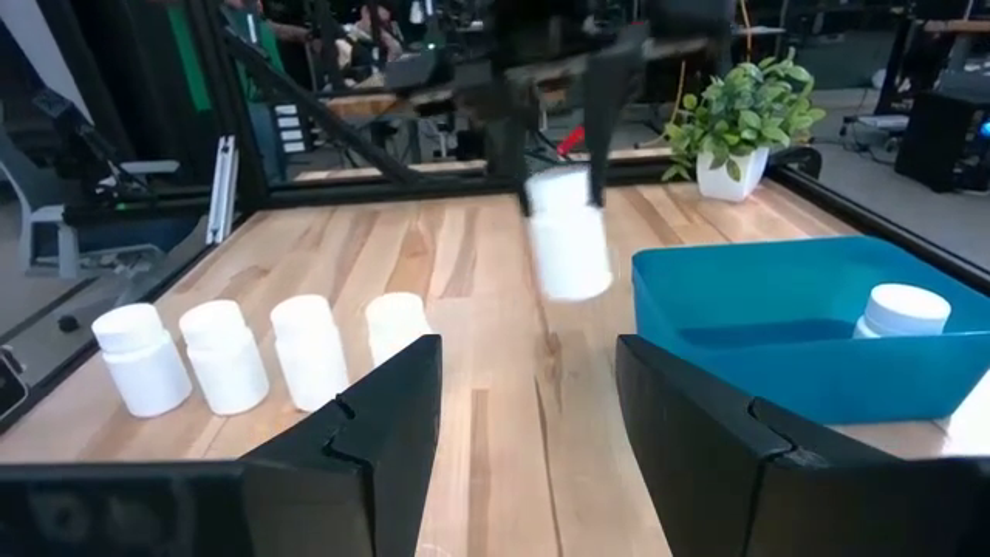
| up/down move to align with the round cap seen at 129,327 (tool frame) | down 3.6 inches |
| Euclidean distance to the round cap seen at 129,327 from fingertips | 12.9 inches |
